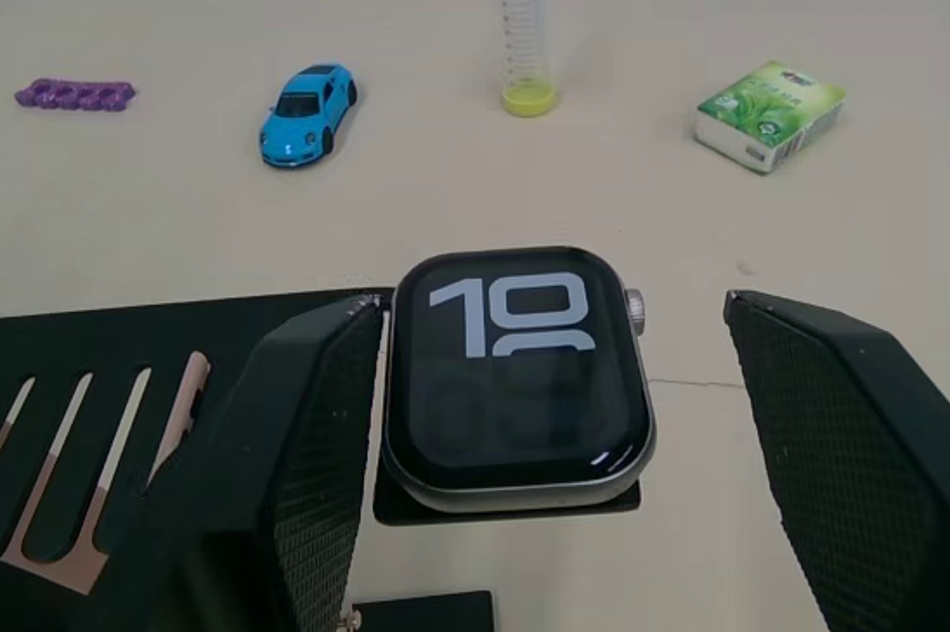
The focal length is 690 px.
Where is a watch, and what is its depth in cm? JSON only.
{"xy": [517, 402], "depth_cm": 9.4}
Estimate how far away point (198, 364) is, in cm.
10.8
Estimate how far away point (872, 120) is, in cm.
41.9
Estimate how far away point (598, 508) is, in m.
0.089
